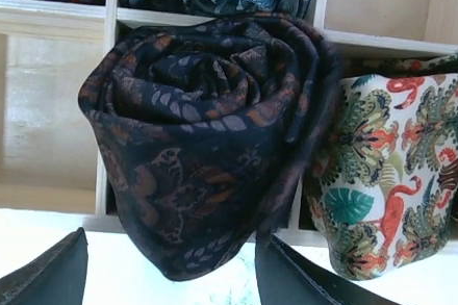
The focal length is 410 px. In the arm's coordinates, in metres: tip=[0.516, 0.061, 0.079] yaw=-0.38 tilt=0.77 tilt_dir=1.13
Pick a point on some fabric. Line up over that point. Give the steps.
Fabric: at (209, 115)
Spot straight below the gripper: (170, 243)
Error right in the image: about 0.009 m
Error up in the image: about 0.045 m
Image right, in the arm's axes = (cos(yaw), sin(yaw)) = (cos(-0.38), sin(-0.38)) = (0.929, -0.371)
Image up, in the arm's axes = (-sin(yaw), cos(yaw)) = (0.371, 0.929)
Move = error right * image right + error up * image up = 0.009 * (0.929, -0.371) + 0.045 * (0.371, 0.929) = (0.025, 0.038) m
New position = tip + move = (0.516, 0.061) + (0.025, 0.038) = (0.541, 0.099) m
Distance to move = sqrt(0.025^2 + 0.038^2) = 0.045 m
Lined up before the move (within 0.02 m)? 0.045 >= 0.02, so no
